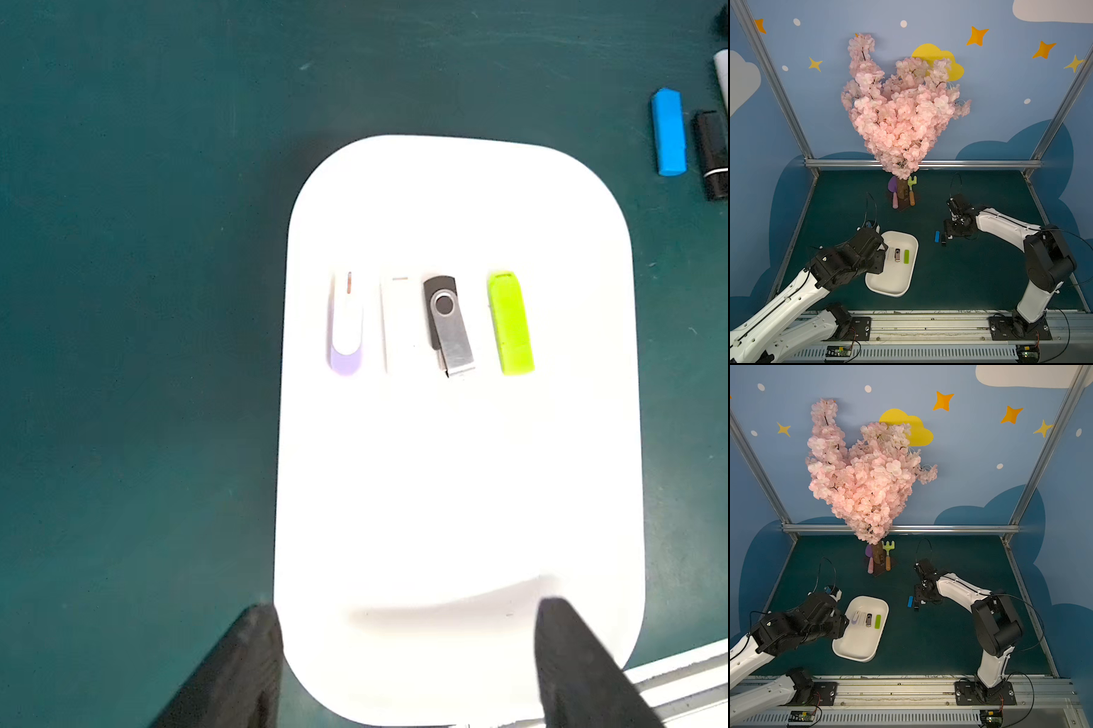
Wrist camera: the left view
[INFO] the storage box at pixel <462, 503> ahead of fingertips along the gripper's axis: 13.6 cm
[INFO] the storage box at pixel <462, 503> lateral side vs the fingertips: Right
